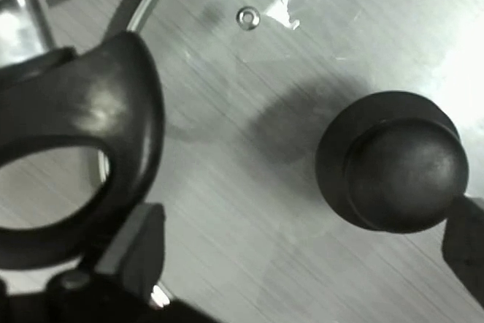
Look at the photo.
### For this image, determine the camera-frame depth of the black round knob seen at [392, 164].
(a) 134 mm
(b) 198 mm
(b)

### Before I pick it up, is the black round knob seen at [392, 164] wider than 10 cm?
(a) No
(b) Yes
(a)

